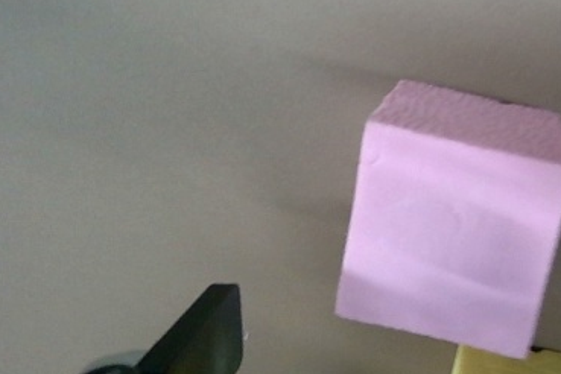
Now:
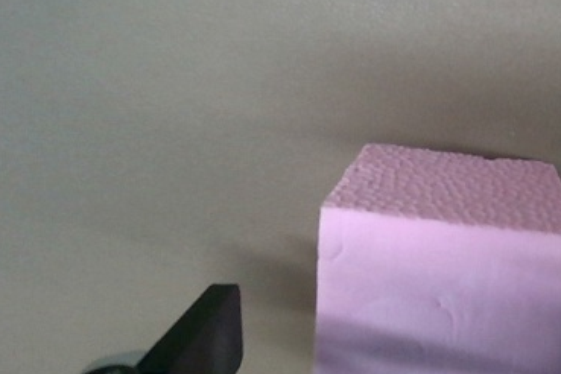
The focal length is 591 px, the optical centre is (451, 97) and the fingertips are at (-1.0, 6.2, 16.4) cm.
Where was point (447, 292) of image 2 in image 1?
[460, 200]
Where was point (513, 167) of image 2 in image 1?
[523, 112]
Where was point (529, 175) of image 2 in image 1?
[537, 119]
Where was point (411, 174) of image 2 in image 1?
[438, 106]
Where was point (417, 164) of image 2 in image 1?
[443, 100]
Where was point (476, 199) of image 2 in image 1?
[490, 131]
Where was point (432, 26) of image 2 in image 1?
out of view
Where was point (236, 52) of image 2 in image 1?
out of view
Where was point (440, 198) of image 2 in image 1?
[461, 126]
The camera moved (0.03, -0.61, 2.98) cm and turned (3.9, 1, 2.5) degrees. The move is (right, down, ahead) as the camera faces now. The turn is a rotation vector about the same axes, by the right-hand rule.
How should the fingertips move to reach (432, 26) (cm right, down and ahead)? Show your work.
Match in image 1: out of view, so can't triangulate
Depth ≈ 18.2 cm
Right of the camera = (x - centre x) · depth / focal length = (432 - 451) · 18.2 / 591 = -0.6 cm
Down from the camera = (y - centre y) · depth / focal length = (26 - 97) · 18.2 / 591 = -2.2 cm
Offset = (right, down, depth) - fingertips = (-0.6, -2.2, 18.2) - (-1.0, 6.2, 16.4) = (0.4, -8.4, 1.8) cm
Between the fingers? no
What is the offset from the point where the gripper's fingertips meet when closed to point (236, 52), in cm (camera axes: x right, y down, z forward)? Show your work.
Match in image 1: out of view, so can't triangulate
Depth ≈ 18.5 cm
Right of the camera = (x - centre x) · depth / focal length = (236 - 451) · 18.5 / 591 = -6.7 cm
Down from the camera = (y - centre y) · depth / focal length = (52 - 97) · 18.5 / 591 = -1.4 cm
Offset = (right, down, depth) - fingertips = (-6.7, -1.4, 18.5) - (-1.0, 6.2, 16.4) = (-5.7, -7.6, 2.1) cm
Between the fingers? no
